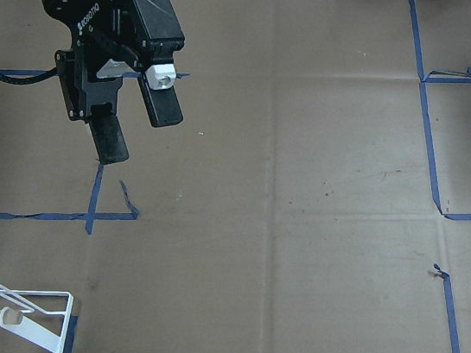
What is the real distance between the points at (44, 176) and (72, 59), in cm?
43.6
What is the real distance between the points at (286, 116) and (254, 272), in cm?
24.9
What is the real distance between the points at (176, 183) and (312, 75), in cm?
27.8
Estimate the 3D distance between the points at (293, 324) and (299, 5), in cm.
53.7
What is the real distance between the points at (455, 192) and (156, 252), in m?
0.432
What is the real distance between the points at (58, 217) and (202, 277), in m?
0.222
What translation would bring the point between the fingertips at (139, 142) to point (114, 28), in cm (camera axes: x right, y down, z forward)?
-1.3, -8.2, -1.7
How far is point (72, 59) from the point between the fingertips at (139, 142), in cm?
10.8
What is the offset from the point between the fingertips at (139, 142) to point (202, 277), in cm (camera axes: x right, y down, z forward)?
-2.2, 18.9, 35.7
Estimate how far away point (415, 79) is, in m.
0.984
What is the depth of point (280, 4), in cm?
104.4
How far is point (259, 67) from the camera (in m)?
0.980
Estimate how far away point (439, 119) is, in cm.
94.6
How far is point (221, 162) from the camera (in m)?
0.893
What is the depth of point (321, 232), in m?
0.846
